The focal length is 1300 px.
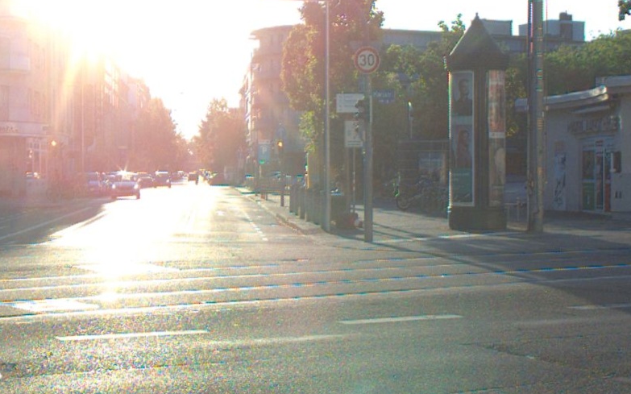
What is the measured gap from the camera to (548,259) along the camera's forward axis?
838 inches

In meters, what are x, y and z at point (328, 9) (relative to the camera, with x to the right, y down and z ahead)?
(0.34, -4.96, 36.11)

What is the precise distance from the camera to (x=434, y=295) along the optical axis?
15535 millimetres

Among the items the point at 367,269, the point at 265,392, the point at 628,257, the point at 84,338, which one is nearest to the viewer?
the point at 265,392

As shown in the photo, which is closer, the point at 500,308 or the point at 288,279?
the point at 500,308

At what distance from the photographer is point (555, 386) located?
9493 millimetres

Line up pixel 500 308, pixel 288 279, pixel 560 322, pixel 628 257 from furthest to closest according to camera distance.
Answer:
pixel 628 257, pixel 288 279, pixel 500 308, pixel 560 322

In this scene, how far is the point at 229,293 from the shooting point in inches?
623

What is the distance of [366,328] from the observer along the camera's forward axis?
12513 mm

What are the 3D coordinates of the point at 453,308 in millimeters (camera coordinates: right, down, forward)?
(1487, 1150, 14220)

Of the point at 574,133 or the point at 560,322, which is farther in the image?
the point at 574,133

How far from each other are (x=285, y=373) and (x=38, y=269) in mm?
10798

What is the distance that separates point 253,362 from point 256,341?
1069 millimetres

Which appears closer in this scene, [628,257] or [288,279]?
[288,279]

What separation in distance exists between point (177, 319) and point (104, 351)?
7.18 ft

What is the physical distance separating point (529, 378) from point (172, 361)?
279cm

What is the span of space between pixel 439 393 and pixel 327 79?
30590mm

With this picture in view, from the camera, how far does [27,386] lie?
29.9 ft

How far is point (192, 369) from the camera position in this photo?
999 cm

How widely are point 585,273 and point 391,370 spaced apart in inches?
369

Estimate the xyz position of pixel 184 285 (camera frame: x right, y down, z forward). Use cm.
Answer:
(-172, 111, 1695)

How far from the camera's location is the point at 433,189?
47533 mm

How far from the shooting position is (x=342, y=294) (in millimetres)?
15634
